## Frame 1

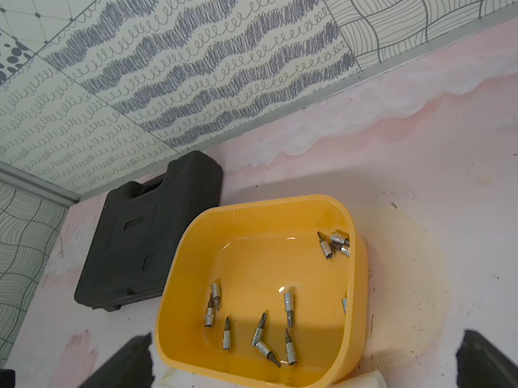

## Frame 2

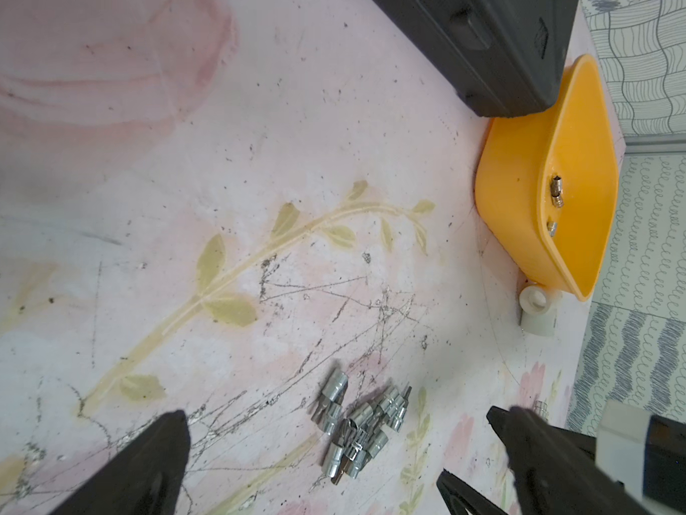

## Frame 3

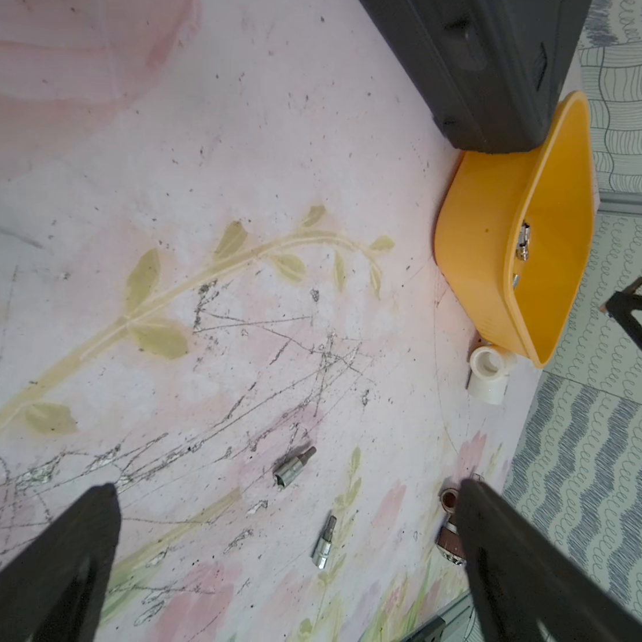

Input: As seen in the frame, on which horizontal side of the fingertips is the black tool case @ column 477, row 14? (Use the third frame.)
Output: right
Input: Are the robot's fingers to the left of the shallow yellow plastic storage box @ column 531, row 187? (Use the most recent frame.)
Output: Yes
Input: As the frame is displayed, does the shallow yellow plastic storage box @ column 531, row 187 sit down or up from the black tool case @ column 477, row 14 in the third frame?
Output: down
